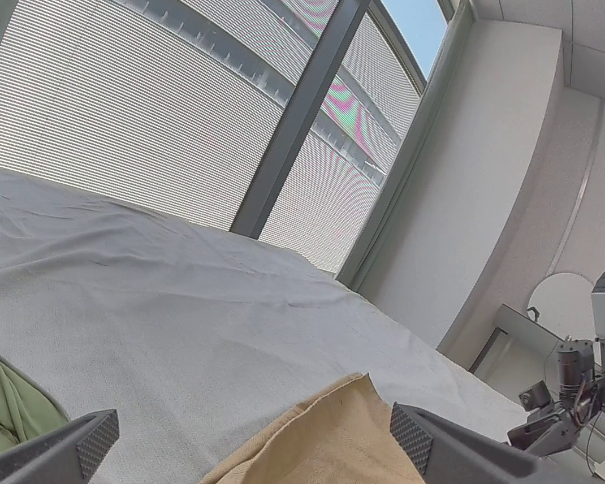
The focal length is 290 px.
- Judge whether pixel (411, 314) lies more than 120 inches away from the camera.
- no
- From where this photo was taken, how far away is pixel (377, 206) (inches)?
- Roughly 86.2 inches from the viewpoint.
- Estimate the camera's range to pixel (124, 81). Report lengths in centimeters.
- Maybe 88.6 centimeters.
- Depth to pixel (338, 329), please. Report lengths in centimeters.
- 77.1 centimeters from the camera.
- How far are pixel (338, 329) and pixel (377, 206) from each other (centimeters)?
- 157.1 centimeters or so.
